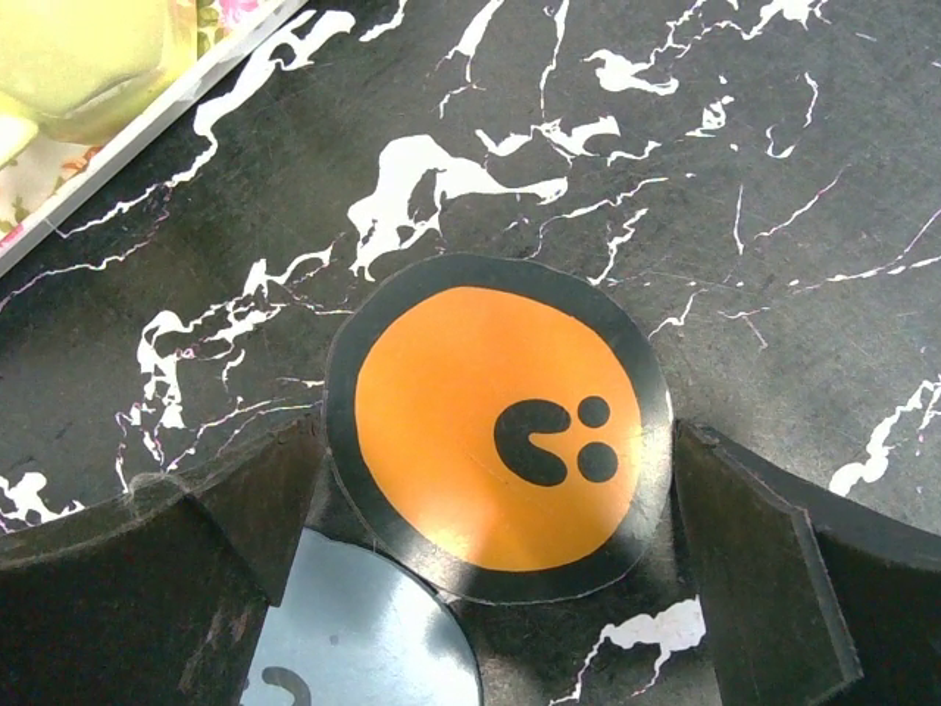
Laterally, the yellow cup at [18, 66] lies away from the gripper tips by 9 cm left.
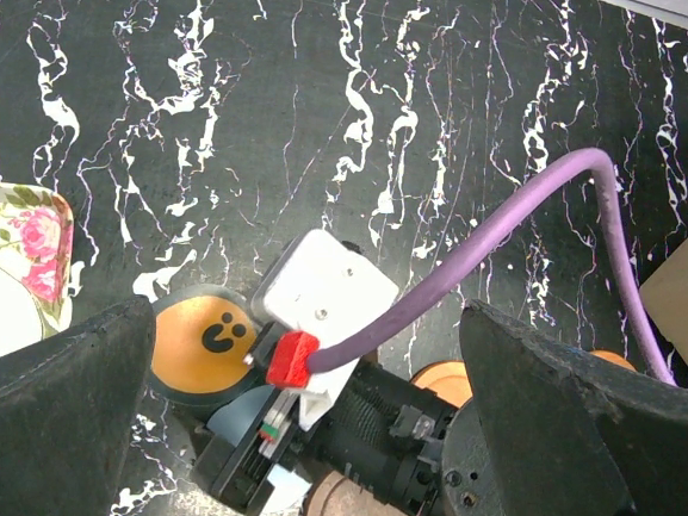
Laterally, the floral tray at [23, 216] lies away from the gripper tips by 19 cm left.
